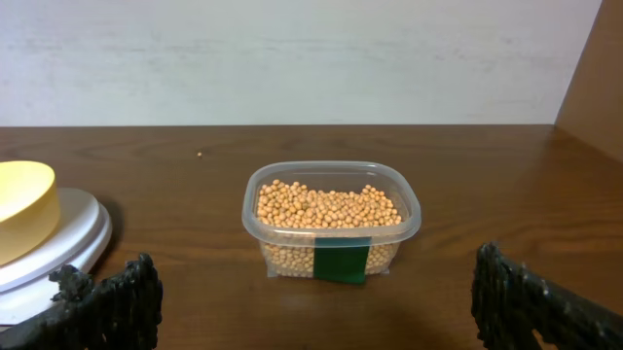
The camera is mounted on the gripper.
Centering the tool tip on the white scale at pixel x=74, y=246 calls for a sideways translation of 215mm to the left.
Measured from the fingertips, the green label is 189mm away.
Measured along the approach axis, the fingertips are short of the white scale by 159mm.
The pale yellow bowl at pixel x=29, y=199 lies to the gripper's left.
Projected onto the approach axis, the distance from the fingertips to the pale yellow bowl comes to 161mm.
